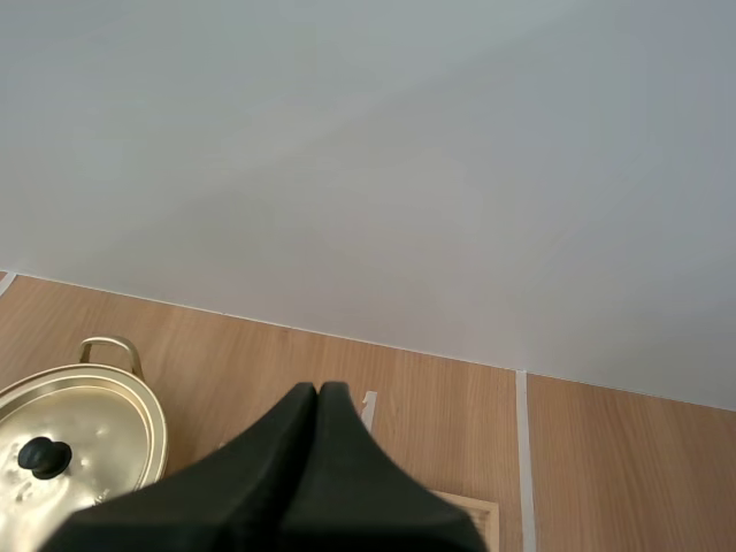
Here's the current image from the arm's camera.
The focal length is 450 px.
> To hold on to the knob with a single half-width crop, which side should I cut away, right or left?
Right
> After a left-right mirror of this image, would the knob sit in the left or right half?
Right
